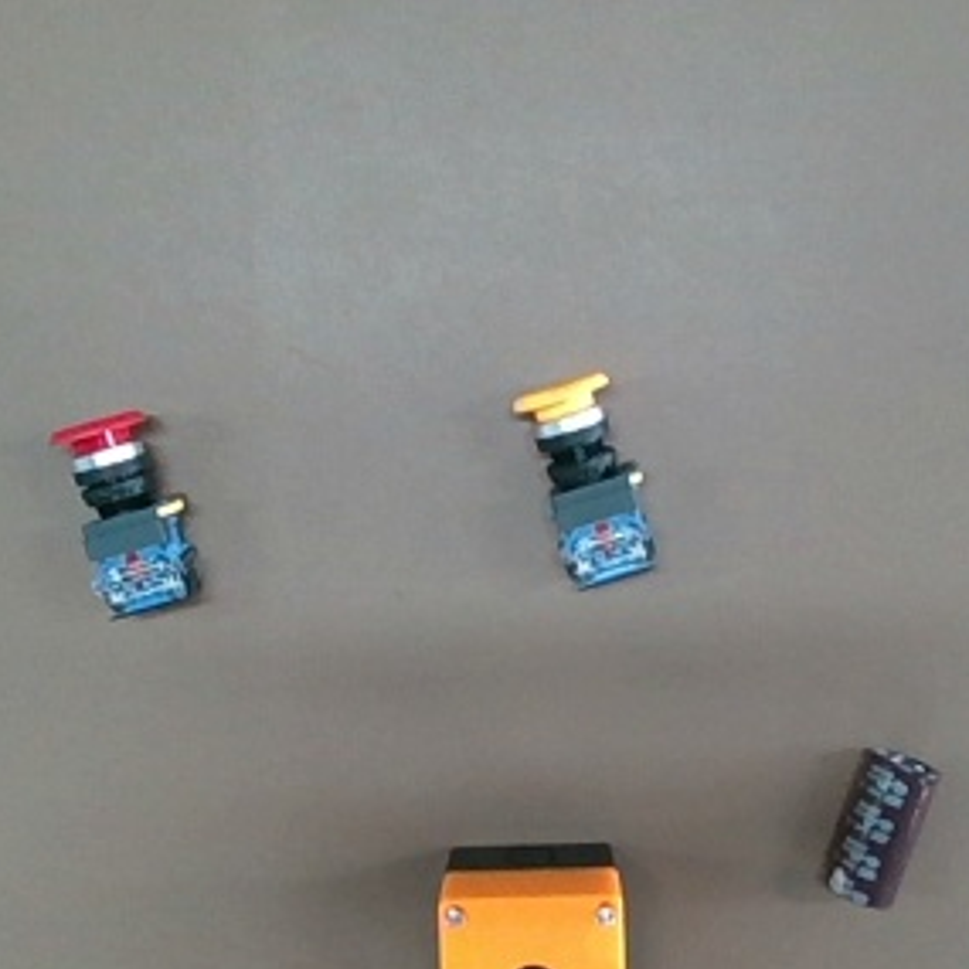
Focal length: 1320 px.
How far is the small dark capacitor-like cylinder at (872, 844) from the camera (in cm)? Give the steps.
True size ≈ 6.5 cm
Endpoints: (854, 899), (903, 751)
Apparent size = sqrt((903 - 854)^2 + (899 - 751)^2) = 156 px
Depth = focal length * true size / apparent size = 1320 * 6.5 / 156 = 55.0 cm
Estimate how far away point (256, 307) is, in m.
0.528
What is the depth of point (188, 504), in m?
0.542
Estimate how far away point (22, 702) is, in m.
0.557
